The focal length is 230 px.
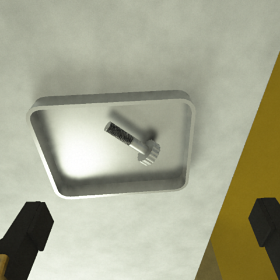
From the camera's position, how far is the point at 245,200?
1.68 metres

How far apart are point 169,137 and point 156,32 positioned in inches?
5.96

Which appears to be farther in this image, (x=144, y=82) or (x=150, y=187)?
(x=150, y=187)

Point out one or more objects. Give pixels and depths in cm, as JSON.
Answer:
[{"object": "tray", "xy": [104, 156], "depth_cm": 37.0}, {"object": "bolt", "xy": [144, 150], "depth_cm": 33.2}]

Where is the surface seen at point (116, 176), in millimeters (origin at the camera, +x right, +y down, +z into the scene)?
(-41, 64, 397)

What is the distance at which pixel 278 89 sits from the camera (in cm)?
114.9

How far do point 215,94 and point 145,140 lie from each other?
0.410 ft

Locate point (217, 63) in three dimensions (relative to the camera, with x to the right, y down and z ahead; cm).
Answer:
(10.1, -10.0, 28.8)

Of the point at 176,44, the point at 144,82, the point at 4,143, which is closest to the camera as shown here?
the point at 176,44

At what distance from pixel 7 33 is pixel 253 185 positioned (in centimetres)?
169.9

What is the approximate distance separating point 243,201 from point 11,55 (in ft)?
5.87

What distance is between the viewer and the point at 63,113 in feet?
1.05

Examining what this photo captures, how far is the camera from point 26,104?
0.32 m

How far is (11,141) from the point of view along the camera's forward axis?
35.0cm

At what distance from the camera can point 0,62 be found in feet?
0.93

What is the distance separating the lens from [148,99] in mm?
288

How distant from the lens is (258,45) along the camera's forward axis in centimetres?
27.7
